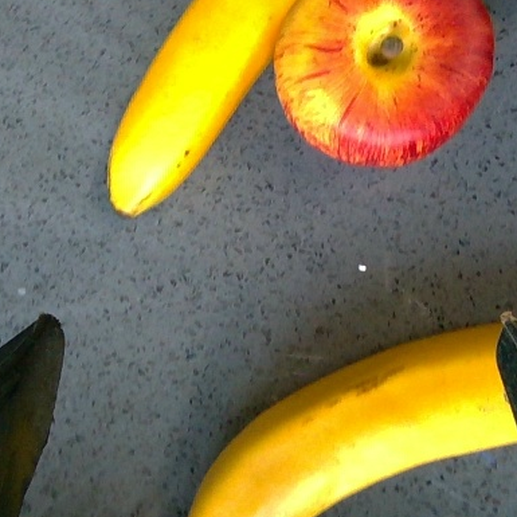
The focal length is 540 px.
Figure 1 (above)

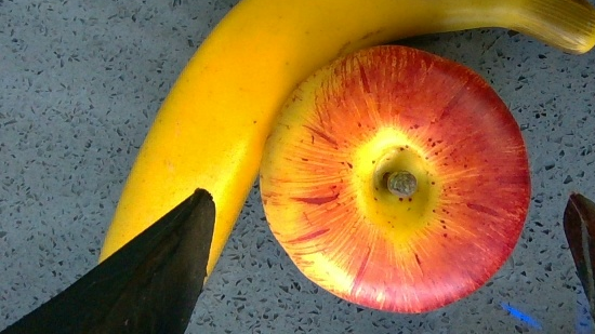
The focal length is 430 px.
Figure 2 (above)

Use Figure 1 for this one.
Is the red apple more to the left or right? Right
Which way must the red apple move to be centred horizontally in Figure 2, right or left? Left
